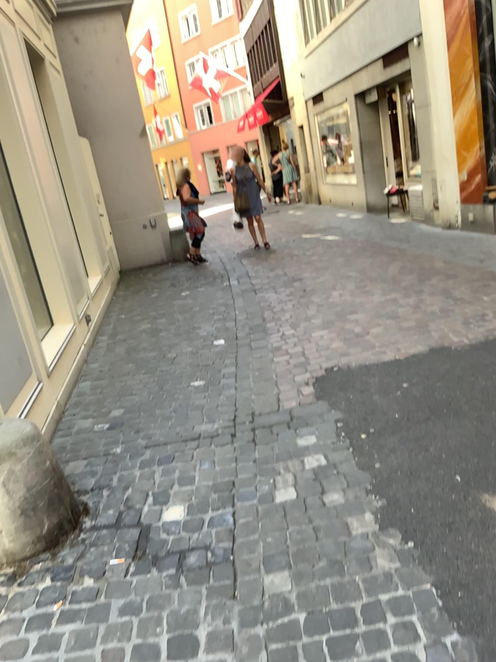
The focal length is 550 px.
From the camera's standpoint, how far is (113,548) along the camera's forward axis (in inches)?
85.4

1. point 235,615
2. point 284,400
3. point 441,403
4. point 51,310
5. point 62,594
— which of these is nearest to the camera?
point 235,615

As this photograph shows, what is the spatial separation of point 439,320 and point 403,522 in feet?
7.46

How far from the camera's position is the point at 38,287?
4.05 m

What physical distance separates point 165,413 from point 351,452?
4.11 ft

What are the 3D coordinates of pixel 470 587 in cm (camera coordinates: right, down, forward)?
(67, 78, 168)

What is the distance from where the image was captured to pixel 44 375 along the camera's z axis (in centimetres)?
323

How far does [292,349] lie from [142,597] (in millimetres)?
2400

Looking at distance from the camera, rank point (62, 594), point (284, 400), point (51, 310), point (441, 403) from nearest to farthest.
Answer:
1. point (62, 594)
2. point (441, 403)
3. point (284, 400)
4. point (51, 310)

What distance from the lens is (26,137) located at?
14.8ft

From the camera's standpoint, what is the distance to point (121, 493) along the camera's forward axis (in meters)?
2.54

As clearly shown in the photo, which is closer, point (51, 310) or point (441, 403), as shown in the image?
point (441, 403)

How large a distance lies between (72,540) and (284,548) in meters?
0.88

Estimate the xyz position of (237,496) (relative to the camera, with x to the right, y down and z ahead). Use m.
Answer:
(-0.05, 0.72, 2.38)

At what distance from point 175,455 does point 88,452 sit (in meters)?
0.53

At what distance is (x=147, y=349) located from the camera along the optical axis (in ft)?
15.3

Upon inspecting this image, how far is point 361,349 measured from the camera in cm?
378

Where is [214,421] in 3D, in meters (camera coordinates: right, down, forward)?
(-0.19, 0.52, 3.13)

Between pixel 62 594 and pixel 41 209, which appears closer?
pixel 62 594

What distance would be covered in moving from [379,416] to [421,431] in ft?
0.90

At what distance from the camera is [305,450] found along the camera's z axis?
266 centimetres

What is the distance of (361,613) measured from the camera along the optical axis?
1676 mm

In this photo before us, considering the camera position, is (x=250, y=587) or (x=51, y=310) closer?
(x=250, y=587)
